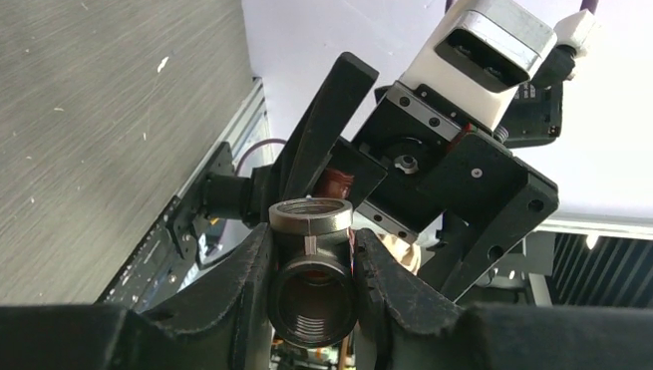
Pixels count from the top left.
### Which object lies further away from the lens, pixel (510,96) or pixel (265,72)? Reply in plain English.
That would be pixel (265,72).

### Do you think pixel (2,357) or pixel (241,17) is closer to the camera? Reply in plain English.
Pixel (2,357) is in front.

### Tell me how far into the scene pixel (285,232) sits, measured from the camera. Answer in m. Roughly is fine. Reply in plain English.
Roughly 0.12 m from the viewpoint.

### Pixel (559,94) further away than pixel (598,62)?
nope

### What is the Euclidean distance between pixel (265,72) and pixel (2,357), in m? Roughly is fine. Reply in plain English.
0.81 m

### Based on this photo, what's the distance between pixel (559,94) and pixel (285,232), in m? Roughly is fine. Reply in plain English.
Around 0.23 m, point to point.

